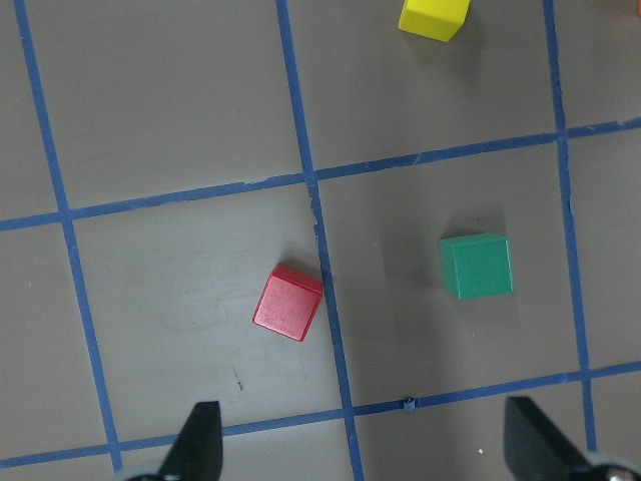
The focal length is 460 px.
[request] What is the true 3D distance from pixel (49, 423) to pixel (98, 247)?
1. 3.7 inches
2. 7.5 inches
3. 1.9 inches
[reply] 2
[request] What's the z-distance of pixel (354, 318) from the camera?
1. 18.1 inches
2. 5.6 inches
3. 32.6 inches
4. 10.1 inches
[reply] 1
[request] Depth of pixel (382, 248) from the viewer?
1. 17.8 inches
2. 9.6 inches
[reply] 1
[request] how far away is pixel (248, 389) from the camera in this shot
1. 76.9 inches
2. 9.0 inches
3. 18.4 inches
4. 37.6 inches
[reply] 3
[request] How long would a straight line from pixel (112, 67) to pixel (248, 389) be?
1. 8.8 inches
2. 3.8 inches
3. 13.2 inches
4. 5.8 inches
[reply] 3
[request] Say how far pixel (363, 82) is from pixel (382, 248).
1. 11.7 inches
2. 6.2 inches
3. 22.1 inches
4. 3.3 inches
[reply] 2
